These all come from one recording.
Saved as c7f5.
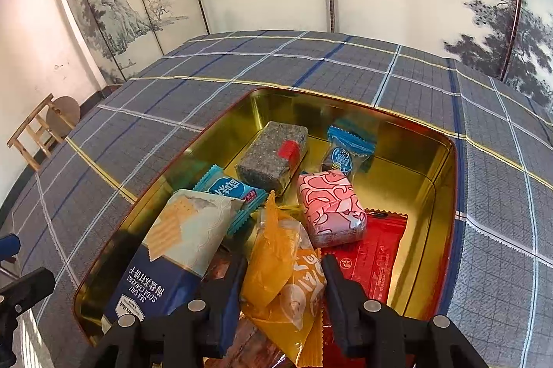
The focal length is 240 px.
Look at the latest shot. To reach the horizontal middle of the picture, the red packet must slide left.
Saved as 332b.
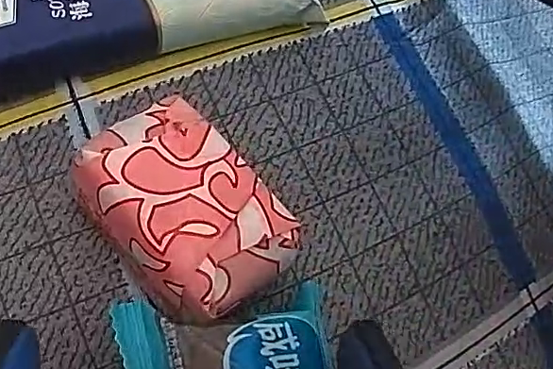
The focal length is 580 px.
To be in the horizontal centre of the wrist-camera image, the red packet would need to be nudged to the right.
